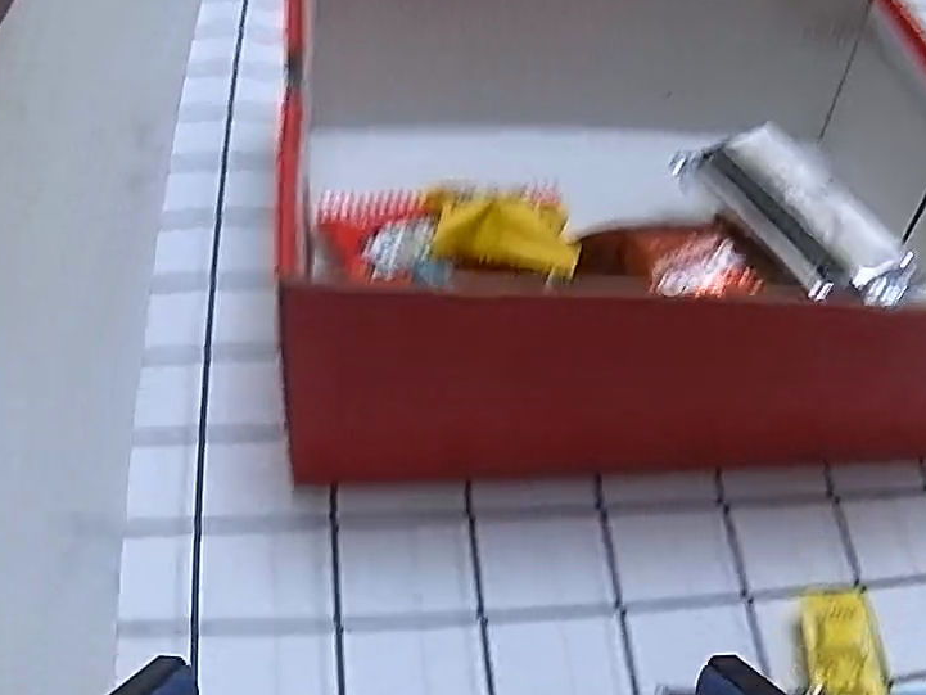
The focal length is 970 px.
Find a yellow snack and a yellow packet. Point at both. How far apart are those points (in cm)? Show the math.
Yellow snack: pixel (519, 233), depth ≈ 34.2 cm
Yellow packet: pixel (840, 655), depth ≈ 30.4 cm
Difference across the image ≈ 18.3 cm
Depth difference = 34.2 - 30.4 = 3.8 cm
Straight-line distance = sqrt(difference across the image^2 + depth difference^2) = sqrt(18.3^2 + 3.8^2) = 18.7 cm
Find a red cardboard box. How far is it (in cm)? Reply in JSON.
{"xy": [441, 58], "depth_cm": 42.4}
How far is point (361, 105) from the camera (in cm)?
44.0
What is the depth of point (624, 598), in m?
0.326
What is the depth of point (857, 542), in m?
0.346
